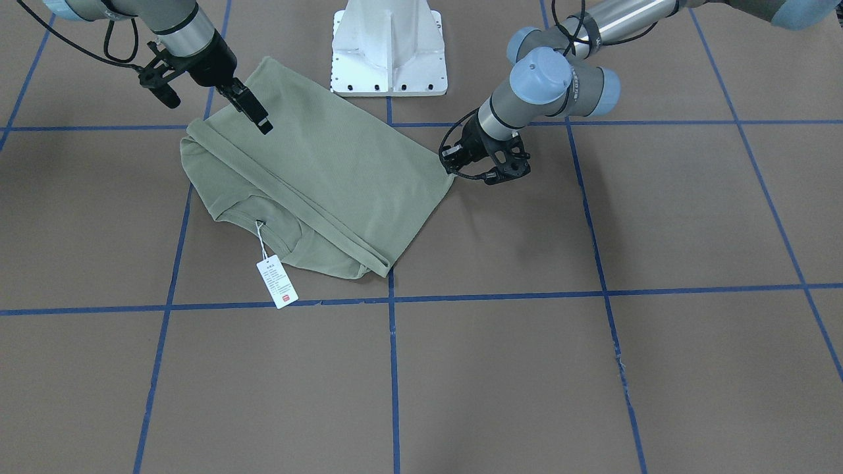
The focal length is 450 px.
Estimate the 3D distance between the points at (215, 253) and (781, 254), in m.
1.108
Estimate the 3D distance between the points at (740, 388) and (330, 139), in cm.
90.3
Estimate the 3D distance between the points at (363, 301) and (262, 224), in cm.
25.0
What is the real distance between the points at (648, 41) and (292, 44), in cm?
88.1
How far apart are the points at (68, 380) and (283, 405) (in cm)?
35.8
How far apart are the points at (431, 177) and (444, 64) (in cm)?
32.4
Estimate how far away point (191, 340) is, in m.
0.787
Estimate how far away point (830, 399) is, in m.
0.793
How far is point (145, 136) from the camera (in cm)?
96.5
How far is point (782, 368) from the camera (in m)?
0.813
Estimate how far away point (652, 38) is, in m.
1.147
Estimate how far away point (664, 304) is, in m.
0.851
